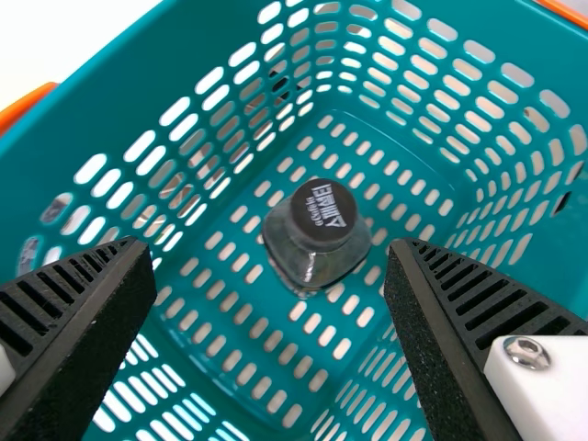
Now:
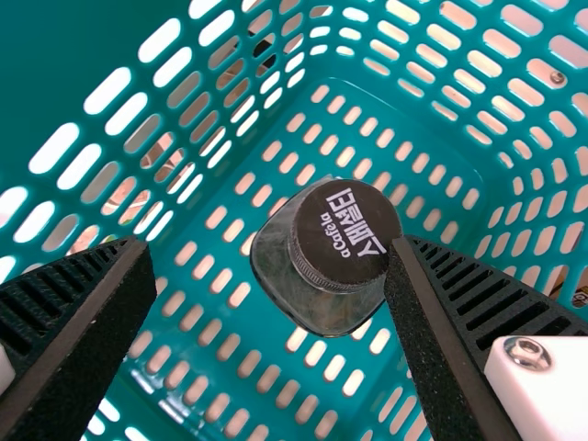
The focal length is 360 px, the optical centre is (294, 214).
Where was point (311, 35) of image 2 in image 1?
[318, 77]
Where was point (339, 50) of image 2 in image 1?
[340, 88]
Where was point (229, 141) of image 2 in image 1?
[251, 154]
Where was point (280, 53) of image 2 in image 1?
[293, 90]
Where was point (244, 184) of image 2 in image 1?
[262, 189]
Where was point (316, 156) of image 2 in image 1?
[320, 169]
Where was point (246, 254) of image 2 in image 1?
[261, 242]
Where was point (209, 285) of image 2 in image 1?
[230, 265]
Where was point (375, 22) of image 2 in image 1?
[366, 68]
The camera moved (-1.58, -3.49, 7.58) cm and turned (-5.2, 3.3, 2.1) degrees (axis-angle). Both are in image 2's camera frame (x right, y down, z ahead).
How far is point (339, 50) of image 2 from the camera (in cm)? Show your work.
Same point in image 1: (340, 88)
Lens distortion: small
With the camera's turn undone = (340, 88) rotated by (5.2, -3.3, -2.1) degrees = (315, 50)
Parallax in x = 315 - 339 = -24 px
Pixels from centre = 315 - 294 = 21 px
Depth = (focal length * move right - pixels from centre * move ahead) / parallax = (360 * (-1.58) - 21 * 7.58) / (-24) = (-568.8 - 159.18) / (-24) = -727.98 / (-24) = 30.3 cm
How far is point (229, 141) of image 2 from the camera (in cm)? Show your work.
Same point in image 1: (251, 154)
Lens distortion: small
With the camera's turn undone = (251, 154) rotated by (5.2, -3.3, -2.1) degrees = (226, 121)
Parallax in y = 121 - 141 = -20 px
Pixels from centre = 121 - 214 = -93 px
Depth = (focal length * move down - pixels from centre * move ahead) / parallax = (360 * (-3.49) - (-93) * 7.58) / (-20) = (-1256.4 - (-704.94)) / (-20) = -551.46 / (-20) = 27.6 cm
